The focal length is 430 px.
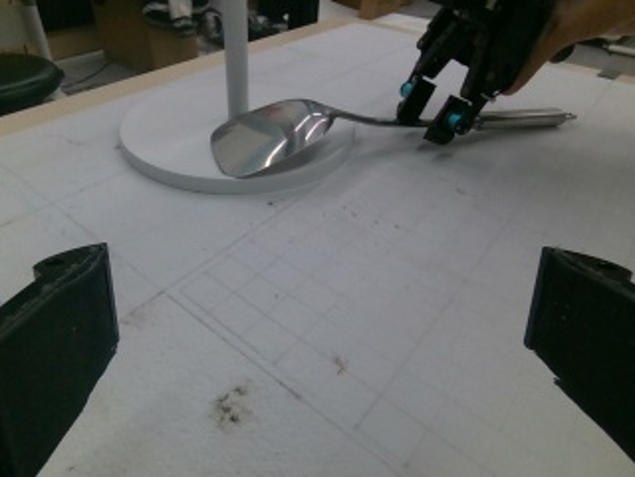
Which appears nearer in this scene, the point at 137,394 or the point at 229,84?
the point at 137,394

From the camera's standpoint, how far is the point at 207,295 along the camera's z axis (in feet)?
0.772

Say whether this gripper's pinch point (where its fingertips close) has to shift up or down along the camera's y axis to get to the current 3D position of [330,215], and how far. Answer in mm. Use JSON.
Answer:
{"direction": "up", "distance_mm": 23}

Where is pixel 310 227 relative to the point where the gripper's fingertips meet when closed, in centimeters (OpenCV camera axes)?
(-0.4, -1.5, 17.6)

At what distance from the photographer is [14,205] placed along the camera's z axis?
0.280 m

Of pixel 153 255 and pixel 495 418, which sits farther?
pixel 153 255

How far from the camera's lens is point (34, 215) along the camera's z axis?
0.275 meters

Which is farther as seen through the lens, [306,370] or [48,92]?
[48,92]

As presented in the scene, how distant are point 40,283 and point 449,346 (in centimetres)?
20.0

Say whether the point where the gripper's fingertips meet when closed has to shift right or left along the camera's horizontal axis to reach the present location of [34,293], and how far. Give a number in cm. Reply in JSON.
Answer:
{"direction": "left", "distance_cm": 4.3}

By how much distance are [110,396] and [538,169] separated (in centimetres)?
35.9

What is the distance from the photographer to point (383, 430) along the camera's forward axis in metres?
0.187

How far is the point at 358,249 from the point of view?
0.907ft

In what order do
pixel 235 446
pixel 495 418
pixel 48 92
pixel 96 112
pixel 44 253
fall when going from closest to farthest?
pixel 235 446 → pixel 495 418 → pixel 44 253 → pixel 96 112 → pixel 48 92

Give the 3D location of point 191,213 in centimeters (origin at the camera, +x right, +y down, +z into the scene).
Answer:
(-8.7, -1.7, 29.1)

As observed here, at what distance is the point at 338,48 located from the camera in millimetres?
606

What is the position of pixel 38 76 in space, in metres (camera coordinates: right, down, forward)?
(-0.685, -0.398, 0.993)

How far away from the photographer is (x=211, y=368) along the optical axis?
20.0 centimetres

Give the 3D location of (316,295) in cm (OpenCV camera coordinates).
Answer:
(-0.1, 3.2, 24.3)

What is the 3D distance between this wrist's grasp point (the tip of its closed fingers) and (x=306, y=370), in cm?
10.7

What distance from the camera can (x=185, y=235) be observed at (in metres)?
0.273

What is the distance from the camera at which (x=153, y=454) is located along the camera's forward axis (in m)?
0.167

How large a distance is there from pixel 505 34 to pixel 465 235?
0.165 m

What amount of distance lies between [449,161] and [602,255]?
0.132 metres

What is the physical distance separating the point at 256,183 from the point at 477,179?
17.7 centimetres

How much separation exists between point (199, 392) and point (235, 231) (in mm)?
116

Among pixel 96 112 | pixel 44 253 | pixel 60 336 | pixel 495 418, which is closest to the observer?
pixel 60 336
